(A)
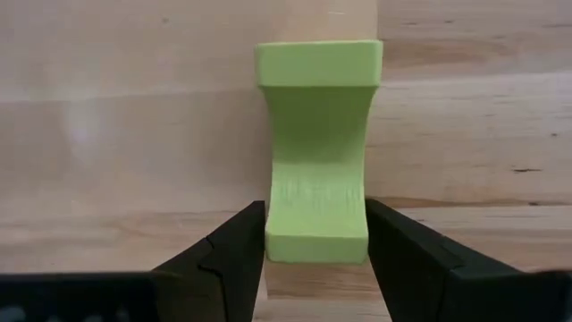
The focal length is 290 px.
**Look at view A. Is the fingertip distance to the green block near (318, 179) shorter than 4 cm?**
Yes

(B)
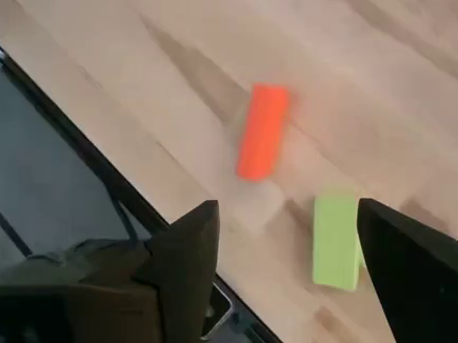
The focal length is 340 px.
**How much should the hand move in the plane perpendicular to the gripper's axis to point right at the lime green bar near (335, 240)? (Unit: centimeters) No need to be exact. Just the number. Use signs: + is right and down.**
+4, +7

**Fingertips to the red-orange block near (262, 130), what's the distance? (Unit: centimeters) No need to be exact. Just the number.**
11

